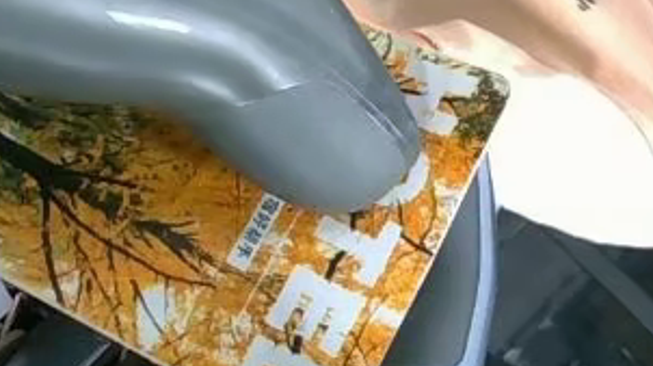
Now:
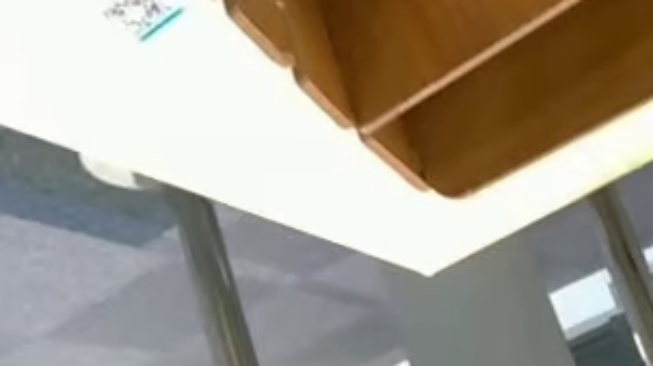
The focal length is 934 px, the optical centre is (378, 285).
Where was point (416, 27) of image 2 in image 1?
out of view
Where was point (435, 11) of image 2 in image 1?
out of view
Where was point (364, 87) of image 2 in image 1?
out of view
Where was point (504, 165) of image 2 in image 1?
out of view
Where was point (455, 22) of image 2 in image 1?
out of view
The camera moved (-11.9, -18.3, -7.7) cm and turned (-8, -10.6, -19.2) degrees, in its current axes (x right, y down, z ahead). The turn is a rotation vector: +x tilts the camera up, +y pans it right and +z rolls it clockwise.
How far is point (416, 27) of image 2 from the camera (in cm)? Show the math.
Same point in image 1: out of view, so can't triangulate
Estimated depth ~ 25.1 cm
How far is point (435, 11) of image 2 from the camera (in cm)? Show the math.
Same point in image 1: out of view, so can't triangulate
Estimated depth ~ 24.9 cm
